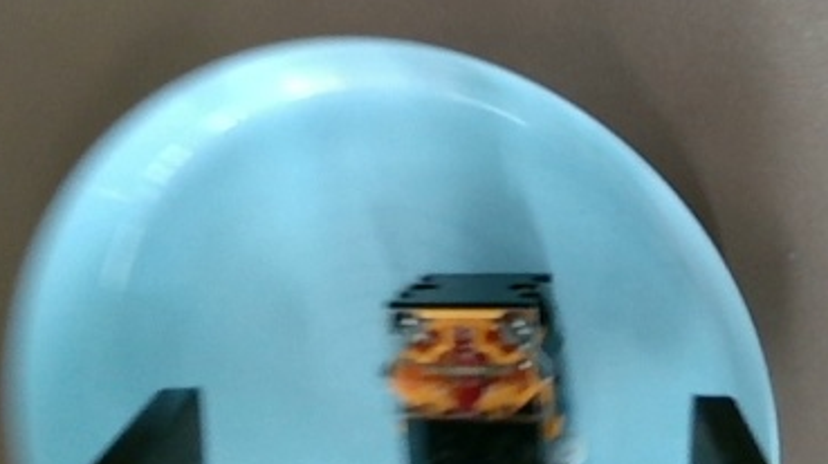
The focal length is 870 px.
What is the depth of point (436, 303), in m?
0.18
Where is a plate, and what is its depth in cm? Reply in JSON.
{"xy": [225, 247], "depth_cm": 21.5}
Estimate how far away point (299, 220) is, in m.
0.21
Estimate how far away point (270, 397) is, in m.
0.22
